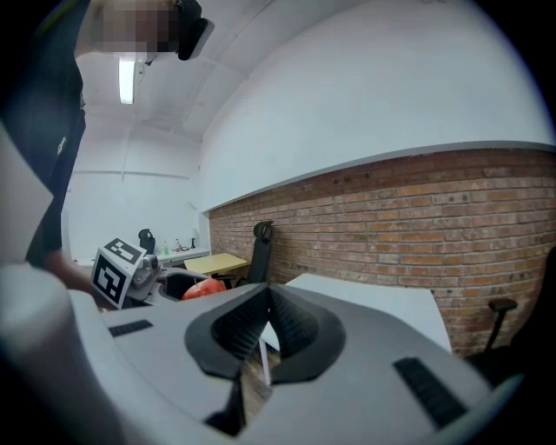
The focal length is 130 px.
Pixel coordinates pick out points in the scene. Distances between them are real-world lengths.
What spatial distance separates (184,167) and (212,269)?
208.9 centimetres

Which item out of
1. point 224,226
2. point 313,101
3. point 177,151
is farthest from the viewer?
point 177,151

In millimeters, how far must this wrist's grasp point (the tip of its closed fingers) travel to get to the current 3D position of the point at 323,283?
744

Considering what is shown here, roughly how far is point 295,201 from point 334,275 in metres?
0.572

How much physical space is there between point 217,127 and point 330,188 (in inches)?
79.58

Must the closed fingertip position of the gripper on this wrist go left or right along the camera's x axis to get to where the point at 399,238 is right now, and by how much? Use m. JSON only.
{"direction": "right", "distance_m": 0.615}

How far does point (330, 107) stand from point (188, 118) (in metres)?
2.430

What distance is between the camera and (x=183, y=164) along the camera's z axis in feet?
6.701

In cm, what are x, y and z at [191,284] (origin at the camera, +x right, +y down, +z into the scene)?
(-17.1, 12.7, 21.8)

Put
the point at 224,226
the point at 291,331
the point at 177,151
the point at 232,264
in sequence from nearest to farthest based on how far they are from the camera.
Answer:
the point at 291,331 → the point at 232,264 → the point at 224,226 → the point at 177,151

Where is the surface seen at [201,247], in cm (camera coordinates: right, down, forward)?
(-137.0, 47.8, 215.1)

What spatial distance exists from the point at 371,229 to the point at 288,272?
67.6cm

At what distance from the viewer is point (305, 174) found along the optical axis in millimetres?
748

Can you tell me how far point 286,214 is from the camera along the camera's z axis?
1.019m

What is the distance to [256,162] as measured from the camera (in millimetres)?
1043

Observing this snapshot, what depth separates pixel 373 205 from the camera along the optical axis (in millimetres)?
604

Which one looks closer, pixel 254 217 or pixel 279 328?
pixel 279 328

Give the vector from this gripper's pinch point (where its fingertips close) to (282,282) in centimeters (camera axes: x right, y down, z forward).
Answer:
(4.8, 47.5, 94.4)

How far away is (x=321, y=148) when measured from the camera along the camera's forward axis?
2.159ft

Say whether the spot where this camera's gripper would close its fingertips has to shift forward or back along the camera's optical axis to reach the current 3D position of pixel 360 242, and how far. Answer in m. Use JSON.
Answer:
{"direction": "forward", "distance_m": 0.548}

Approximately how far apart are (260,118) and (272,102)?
0.176m

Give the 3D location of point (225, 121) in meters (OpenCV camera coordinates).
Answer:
(-0.732, -1.390, 1.500)

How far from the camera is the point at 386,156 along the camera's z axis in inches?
18.58

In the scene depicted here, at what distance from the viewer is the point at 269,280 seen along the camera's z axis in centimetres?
116.3

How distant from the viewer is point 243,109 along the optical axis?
1.186m

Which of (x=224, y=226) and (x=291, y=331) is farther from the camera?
(x=224, y=226)

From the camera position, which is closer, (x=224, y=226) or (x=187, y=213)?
(x=224, y=226)
